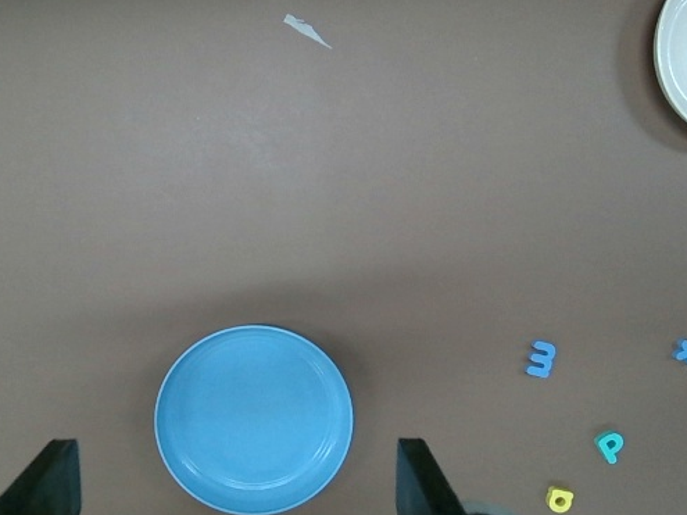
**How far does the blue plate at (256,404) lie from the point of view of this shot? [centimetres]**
55.2 cm

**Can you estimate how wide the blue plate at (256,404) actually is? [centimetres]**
19.8 cm

